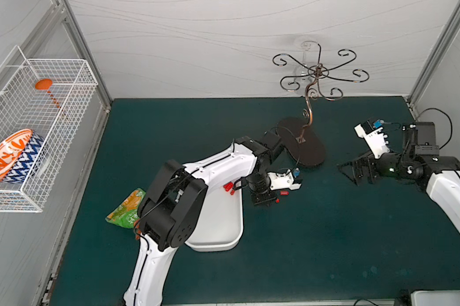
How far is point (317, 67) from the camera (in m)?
0.864
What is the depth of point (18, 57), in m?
0.774
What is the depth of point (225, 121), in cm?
117.6
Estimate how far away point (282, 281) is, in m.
0.827
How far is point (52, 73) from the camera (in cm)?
79.9
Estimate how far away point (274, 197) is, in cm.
83.4
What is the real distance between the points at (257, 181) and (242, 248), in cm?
20.6
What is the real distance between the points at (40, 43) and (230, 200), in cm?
66.0
